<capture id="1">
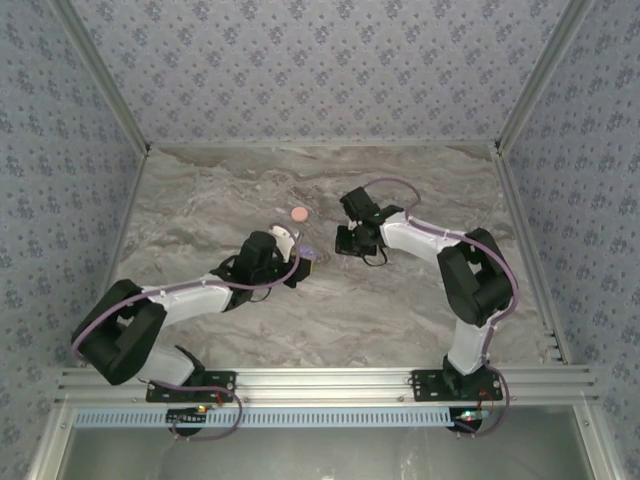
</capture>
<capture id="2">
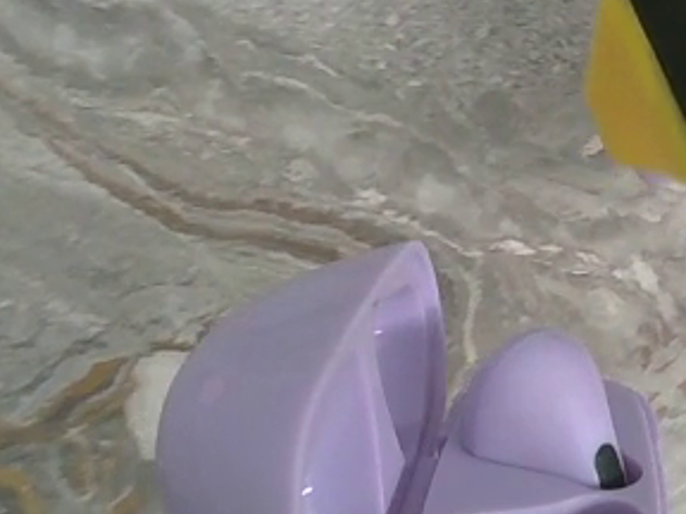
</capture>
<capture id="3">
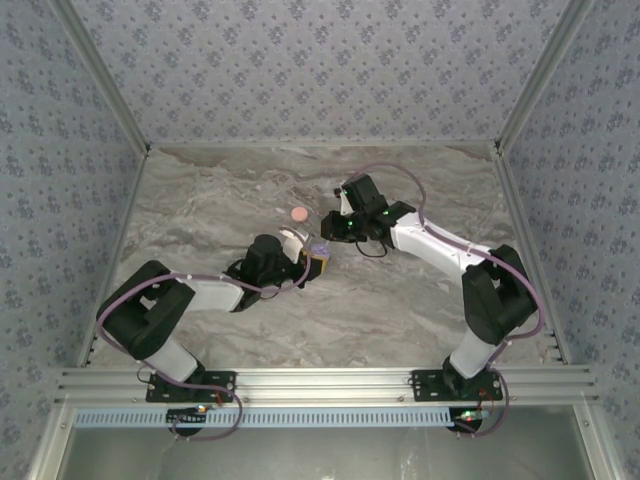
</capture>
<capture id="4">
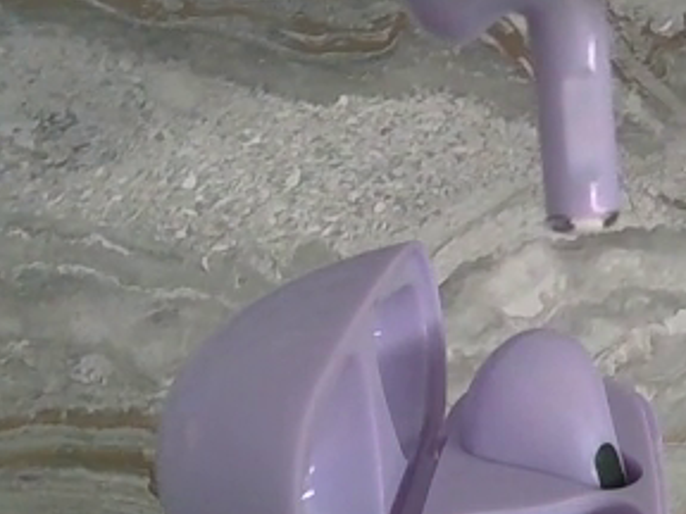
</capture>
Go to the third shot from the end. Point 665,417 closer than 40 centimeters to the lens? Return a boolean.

True

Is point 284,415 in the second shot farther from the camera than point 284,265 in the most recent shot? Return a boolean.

False

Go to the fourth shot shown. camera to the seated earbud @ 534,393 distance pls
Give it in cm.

7.6 centimeters.

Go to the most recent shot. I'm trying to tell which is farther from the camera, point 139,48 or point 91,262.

Point 139,48.

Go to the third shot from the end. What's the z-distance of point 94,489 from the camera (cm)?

16.5 centimeters.

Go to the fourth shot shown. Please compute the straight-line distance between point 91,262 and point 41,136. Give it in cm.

3.3 centimeters.

